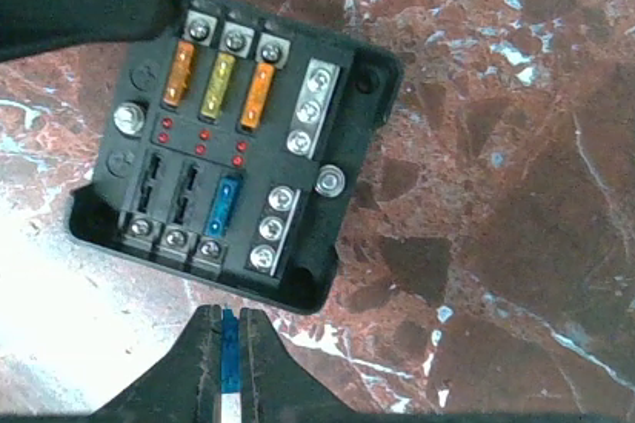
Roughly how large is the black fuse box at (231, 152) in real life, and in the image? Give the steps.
Real size ≈ 8.8 cm
Edges: (189, 277), (278, 17)
Size in pixels = √((278 - 189)² + (277 - 17)²) = 275 px
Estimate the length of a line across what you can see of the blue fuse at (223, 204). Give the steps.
Real size ≈ 2.1 cm
Edges: (213, 236), (233, 176)
Size in pixels = √((233 - 213)² + (236 - 176)²) = 63 px
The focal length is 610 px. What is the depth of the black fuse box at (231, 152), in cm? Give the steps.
Distance = focal length × real size / size in pixels = 610 × 8.8 / 275 = 19.5 cm
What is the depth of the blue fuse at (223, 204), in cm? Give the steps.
Distance = focal length × real size / size in pixels = 610 × 2.1 / 63 = 20.3 cm
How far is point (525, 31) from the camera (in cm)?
20.4
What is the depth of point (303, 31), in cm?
18.7
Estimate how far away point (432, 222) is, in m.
0.216
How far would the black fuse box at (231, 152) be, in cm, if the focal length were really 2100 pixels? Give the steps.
Distance = focal length × real size / size in pixels = 2100 × 8.8 / 275 = 67.2 cm
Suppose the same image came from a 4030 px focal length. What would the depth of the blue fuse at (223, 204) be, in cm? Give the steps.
Distance = focal length × real size / size in pixels = 4030 × 2.1 / 63 = 134.3 cm
